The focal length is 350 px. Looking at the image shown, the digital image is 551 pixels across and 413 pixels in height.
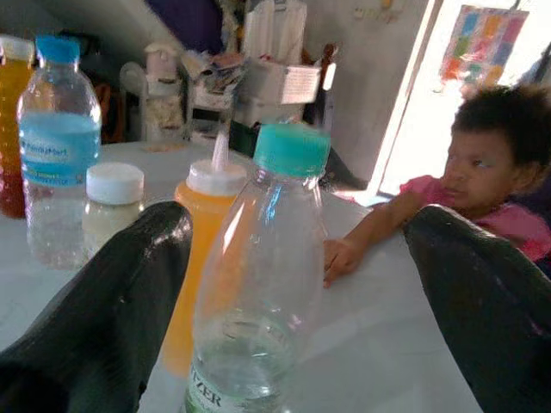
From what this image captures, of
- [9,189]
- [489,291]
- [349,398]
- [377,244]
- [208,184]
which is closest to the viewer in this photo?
[489,291]

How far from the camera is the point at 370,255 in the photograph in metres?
0.519

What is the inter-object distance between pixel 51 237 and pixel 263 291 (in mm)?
274

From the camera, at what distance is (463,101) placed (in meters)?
0.606

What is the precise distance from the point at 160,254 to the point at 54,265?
331mm

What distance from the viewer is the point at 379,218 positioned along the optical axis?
0.609 metres

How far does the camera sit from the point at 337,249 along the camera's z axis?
0.472m

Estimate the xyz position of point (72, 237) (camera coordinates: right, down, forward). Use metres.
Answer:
(-0.195, 0.031, 0.331)

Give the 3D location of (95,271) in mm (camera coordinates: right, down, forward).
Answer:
(-33, 12, 64)

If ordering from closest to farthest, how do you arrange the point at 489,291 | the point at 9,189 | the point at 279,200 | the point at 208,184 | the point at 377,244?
the point at 489,291, the point at 279,200, the point at 208,184, the point at 9,189, the point at 377,244

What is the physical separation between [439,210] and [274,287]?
8.0 cm

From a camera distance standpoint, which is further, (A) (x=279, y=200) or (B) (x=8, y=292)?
(B) (x=8, y=292)

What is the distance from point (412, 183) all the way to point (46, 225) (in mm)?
644

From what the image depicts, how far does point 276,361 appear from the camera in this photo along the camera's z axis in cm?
16.2

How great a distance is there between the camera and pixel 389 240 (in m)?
0.594

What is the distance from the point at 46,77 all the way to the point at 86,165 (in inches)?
3.07

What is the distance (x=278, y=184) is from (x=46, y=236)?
0.292m

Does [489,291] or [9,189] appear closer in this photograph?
[489,291]

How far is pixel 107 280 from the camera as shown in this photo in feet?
0.201

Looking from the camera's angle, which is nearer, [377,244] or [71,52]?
[71,52]

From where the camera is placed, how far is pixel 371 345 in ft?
1.121

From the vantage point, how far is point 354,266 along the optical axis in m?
0.471

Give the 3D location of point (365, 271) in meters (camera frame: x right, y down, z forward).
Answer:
(0.124, 0.091, 0.473)
